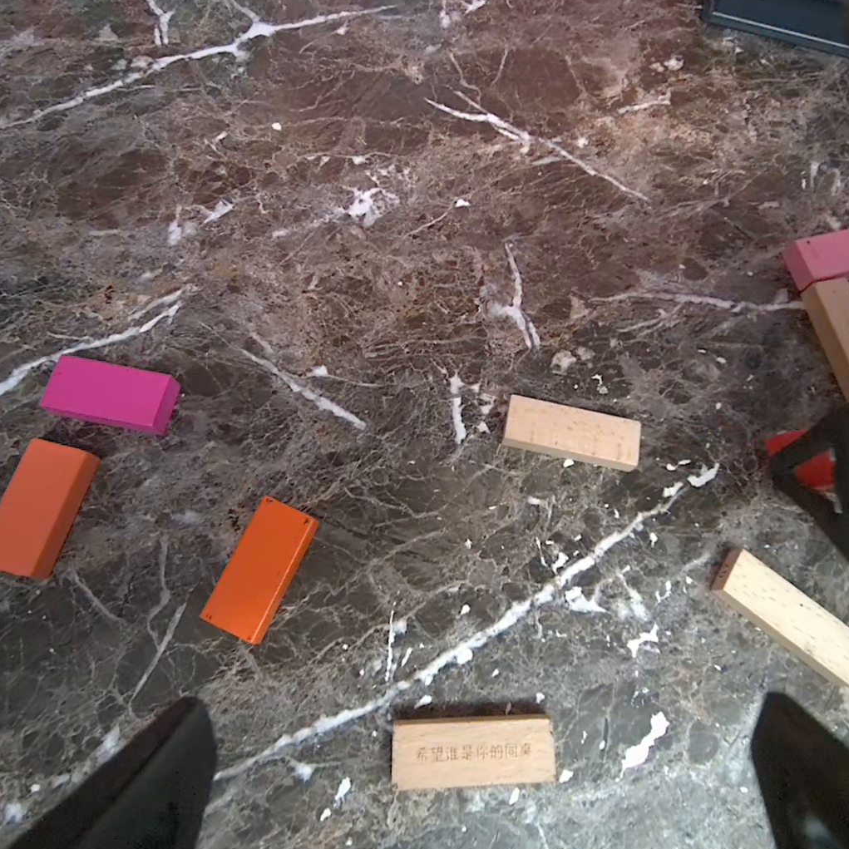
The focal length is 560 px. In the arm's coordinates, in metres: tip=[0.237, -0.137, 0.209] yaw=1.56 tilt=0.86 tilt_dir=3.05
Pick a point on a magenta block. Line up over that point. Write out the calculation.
Magenta block: at (111, 395)
Going straight down, the gripper lands at: (438, 676)
Gap right in the picture ≈ -0.175 m
Gap up in the picture ≈ 0.128 m
Picture right, in the arm's axes = (cos(yaw), sin(yaw)) = (cos(1.56), sin(1.56)) = (0.011, 1.000)
Picture up, in the arm's axes = (-sin(yaw), cos(yaw)) = (-1.000, 0.011)
Move = gap right · picture right + gap up · picture up = -0.175 · (0.011, 1.000) + 0.128 · (-1.000, 0.011) = (-0.130, -0.174) m
New position = tip + move = (0.237, -0.137) + (-0.130, -0.174) = (0.107, -0.311) m
Length of the move = √((-0.130)² + (-0.174)²) = 0.217 m
Lined up before moving (within 0.02 m)? 0.217 ≥ 0.02, so no
